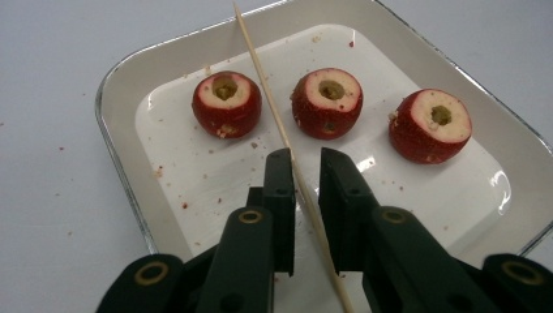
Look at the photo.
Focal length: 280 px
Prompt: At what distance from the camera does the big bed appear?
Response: I can't tell, because I don't see any big bed.

